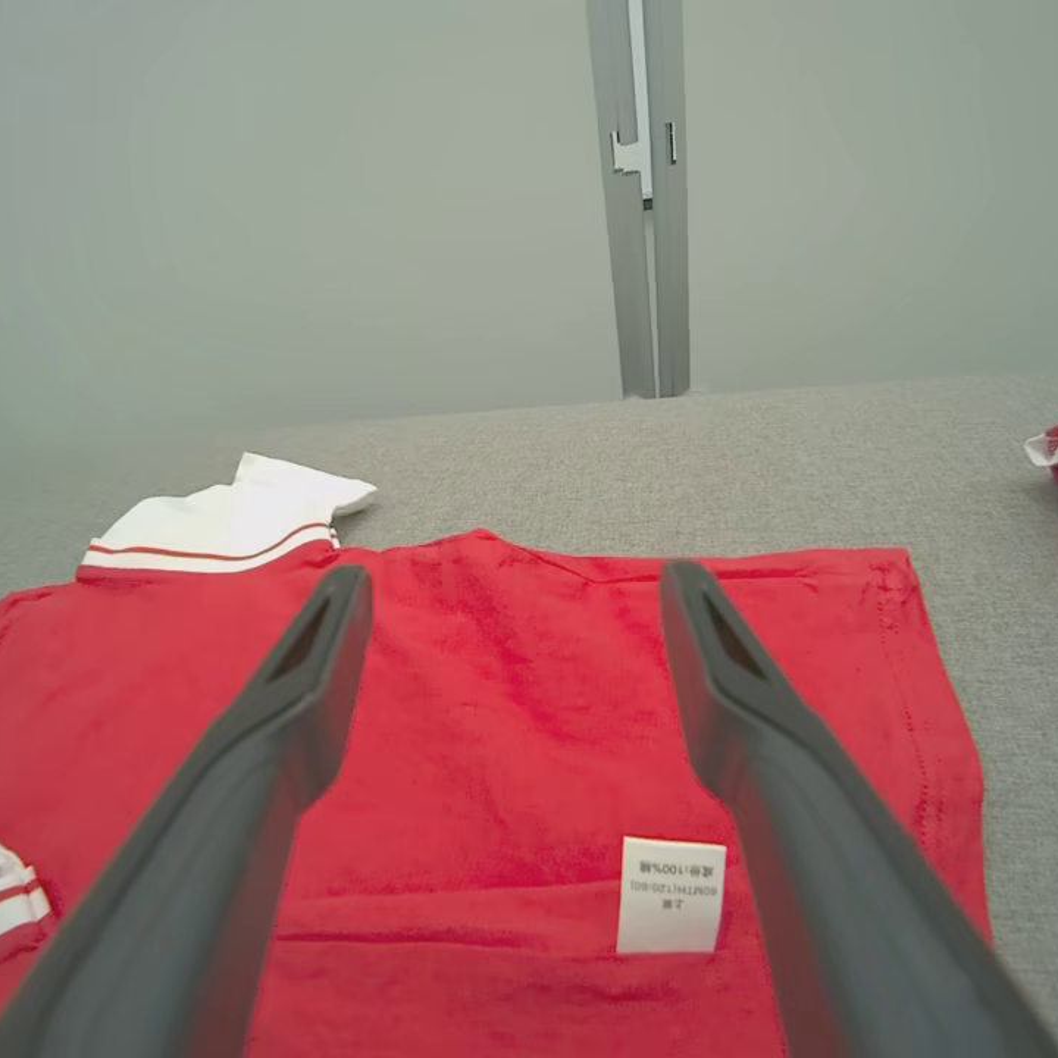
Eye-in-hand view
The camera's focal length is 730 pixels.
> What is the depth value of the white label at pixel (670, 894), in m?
Around 0.185 m
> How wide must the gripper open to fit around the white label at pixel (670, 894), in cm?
Around 2.6 cm
